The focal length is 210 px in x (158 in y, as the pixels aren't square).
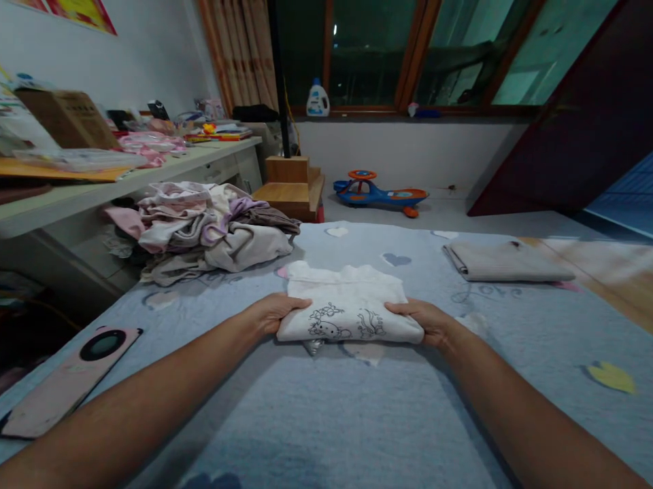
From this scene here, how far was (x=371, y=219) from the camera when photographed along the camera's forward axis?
6.475 feet

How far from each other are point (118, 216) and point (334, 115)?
78.05 inches

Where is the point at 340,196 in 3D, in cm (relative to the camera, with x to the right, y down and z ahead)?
(13.3, -62.4, 205.1)

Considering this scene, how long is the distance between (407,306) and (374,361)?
126 mm

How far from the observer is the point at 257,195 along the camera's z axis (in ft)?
2.750

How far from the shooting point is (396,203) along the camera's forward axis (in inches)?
75.05

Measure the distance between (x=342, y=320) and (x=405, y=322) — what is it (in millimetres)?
102

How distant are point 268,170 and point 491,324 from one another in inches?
38.99

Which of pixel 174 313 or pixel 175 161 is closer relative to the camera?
pixel 174 313

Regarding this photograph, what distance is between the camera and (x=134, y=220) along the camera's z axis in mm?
411

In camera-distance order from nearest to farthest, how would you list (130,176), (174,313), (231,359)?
(231,359) < (174,313) < (130,176)

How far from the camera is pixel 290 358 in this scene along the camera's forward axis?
339 millimetres

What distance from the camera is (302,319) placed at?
0.348 metres

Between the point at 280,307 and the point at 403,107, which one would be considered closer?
the point at 280,307

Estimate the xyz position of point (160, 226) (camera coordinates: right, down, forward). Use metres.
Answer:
(-0.326, -0.046, 0.393)

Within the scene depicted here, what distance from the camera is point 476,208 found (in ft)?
6.363

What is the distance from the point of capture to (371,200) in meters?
1.932

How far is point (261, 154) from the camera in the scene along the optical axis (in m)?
1.295

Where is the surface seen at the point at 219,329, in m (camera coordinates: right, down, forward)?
(-0.147, 0.153, 0.281)

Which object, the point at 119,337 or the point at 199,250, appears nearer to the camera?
the point at 119,337

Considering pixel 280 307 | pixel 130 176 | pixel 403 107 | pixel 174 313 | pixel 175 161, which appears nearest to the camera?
pixel 280 307

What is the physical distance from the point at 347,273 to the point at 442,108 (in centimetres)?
224.1

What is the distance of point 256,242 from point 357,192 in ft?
6.056
